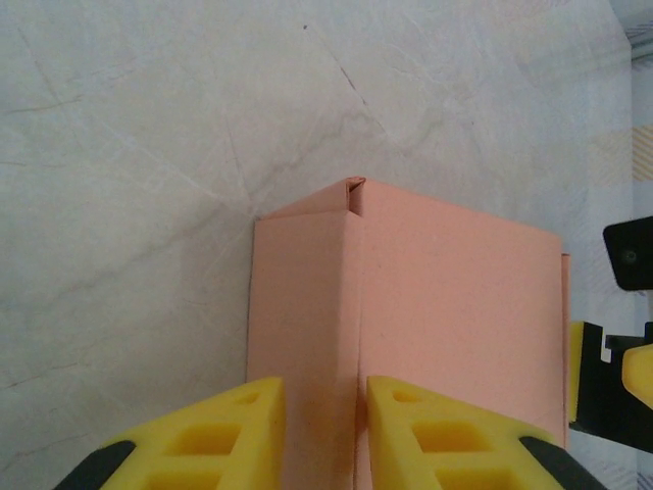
Distance (pixel [26, 387], pixel [58, 91]) (mm)	63
pixel [26, 387] distance to camera (mm)	82
camera range to pixel [513, 380] (mm)	148
pixel [95, 107]/pixel [471, 103] closer to camera	pixel [95, 107]
measured distance pixel [513, 380] to pixel [471, 103] (mm)	150
nearer the camera, pixel [397, 275] or pixel [443, 146]	pixel [397, 275]
pixel [58, 91] z distance from camera (mm)	87
